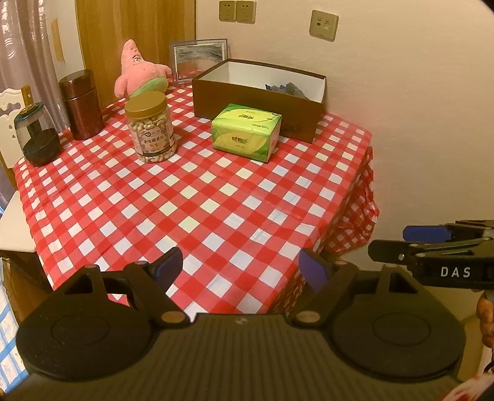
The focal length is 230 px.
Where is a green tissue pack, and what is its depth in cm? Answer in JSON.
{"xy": [247, 131], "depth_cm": 45.7}
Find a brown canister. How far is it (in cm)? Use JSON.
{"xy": [81, 105], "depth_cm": 49.3}
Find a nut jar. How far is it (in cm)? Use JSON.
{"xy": [151, 128], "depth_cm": 43.5}
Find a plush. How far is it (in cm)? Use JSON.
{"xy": [137, 69], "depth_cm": 60.9}
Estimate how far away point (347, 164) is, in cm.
51.9
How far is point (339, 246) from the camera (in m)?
0.99
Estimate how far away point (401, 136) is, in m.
0.58
